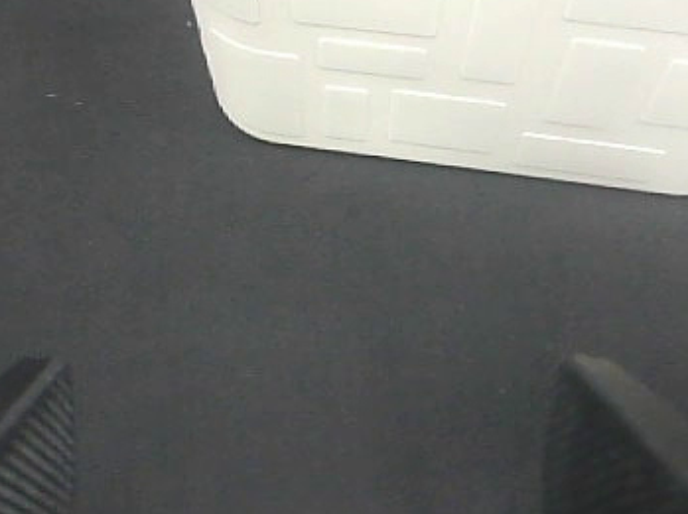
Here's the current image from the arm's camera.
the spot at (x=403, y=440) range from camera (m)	0.335
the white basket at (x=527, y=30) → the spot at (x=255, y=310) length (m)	0.137
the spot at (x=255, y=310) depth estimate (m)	0.356
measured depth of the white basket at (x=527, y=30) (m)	0.301
